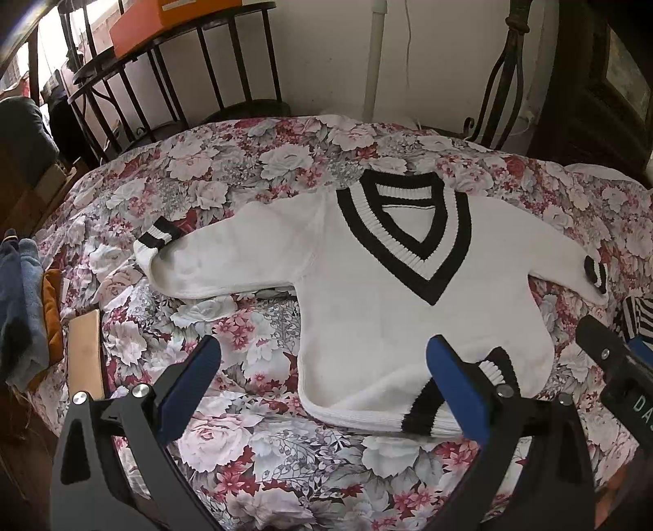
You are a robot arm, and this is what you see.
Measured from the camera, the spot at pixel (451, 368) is 83 mm away.
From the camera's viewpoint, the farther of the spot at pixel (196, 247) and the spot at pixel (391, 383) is the spot at pixel (196, 247).
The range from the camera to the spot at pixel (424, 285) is 330 mm.
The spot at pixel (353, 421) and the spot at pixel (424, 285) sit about 213 mm from each other.
